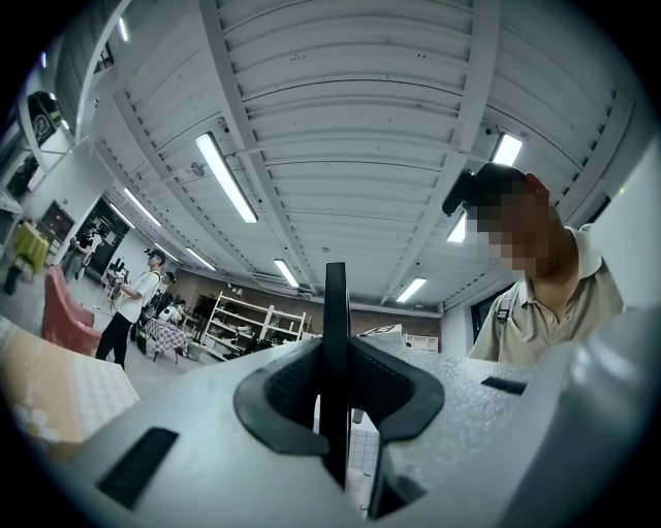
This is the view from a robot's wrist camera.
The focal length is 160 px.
> What depth would a depth sensor at the camera report for the spot at (437,287)? [feet] Format: JSON
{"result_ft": 10.5}
> Distance of the spot at (199,230) relative to the spot at (285,273)? [feet] Format: JSON
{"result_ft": 8.2}
> Can you tell how much farther the camera is from the spot at (382,292) than from the spot at (285,273)? [feet] Format: JSON
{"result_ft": 2.1}
> how far away is the spot at (208,256) from the camera in this shot
[feet] Format: JSON
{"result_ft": 14.7}
> Straight-line distance, the spot at (240,286) to the spot at (208,256)? [feet] Format: JSON
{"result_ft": 5.0}
> camera to the spot at (240,286) longer than camera to the spot at (199,230)? Format: JSON
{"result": true}
> What depth would a depth sensor at the camera report for the spot at (454,298)? [feet] Format: JSON
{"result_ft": 10.9}
